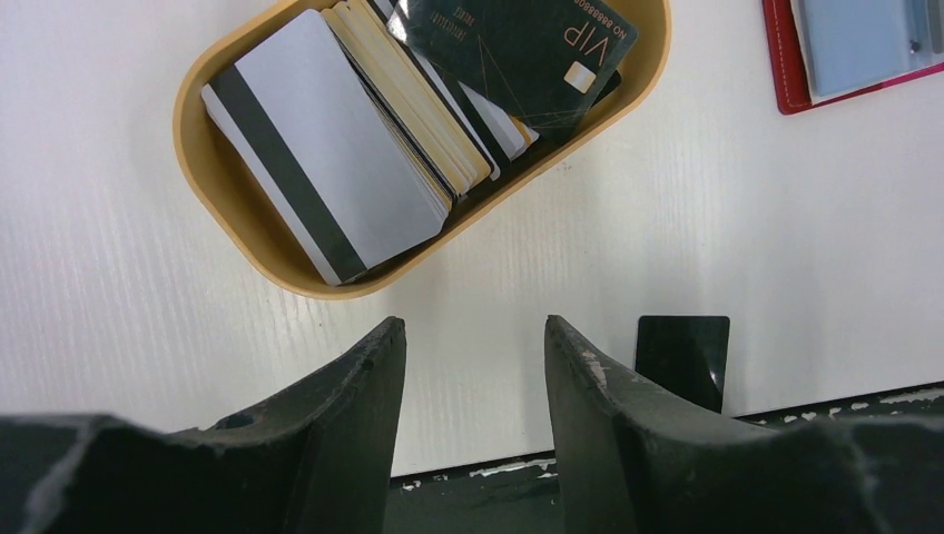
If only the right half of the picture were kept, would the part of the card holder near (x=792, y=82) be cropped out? No.
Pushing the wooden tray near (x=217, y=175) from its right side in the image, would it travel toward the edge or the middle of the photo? The edge.
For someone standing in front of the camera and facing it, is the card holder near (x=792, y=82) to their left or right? Left.
